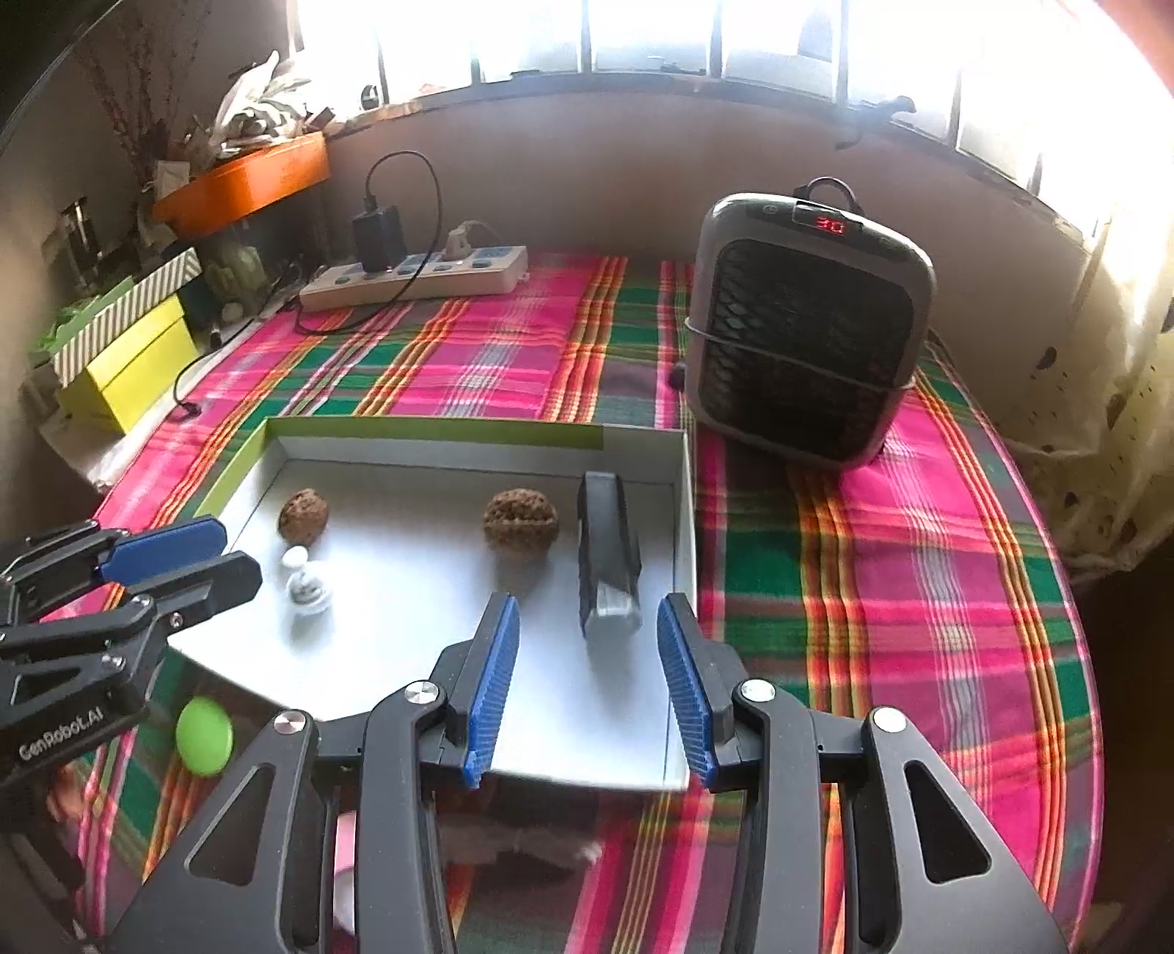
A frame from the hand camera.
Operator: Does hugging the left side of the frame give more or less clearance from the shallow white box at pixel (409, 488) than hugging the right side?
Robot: less
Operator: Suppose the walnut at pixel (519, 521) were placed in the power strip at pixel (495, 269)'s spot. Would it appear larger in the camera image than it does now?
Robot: no
